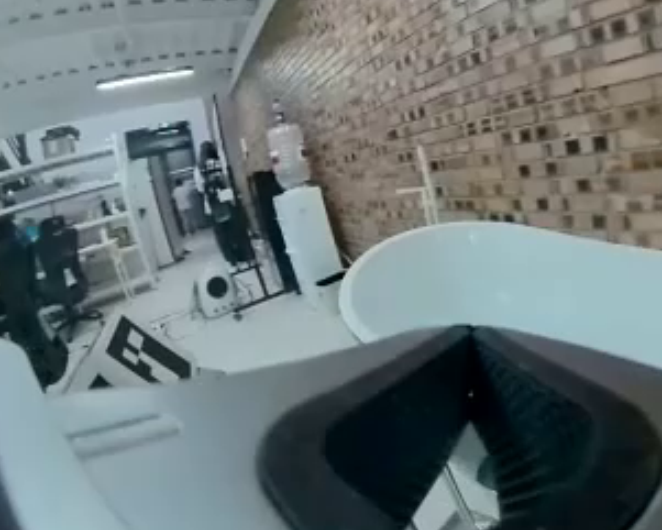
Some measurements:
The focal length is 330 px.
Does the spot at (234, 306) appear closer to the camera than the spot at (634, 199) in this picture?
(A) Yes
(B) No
B

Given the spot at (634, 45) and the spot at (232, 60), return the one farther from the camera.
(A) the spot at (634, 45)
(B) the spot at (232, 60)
B

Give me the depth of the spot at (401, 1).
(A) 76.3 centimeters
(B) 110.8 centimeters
B

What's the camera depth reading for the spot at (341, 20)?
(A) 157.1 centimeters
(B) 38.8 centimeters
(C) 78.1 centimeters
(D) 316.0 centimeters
A

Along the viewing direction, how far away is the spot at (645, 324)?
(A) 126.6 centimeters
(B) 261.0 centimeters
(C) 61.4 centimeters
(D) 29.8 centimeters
C

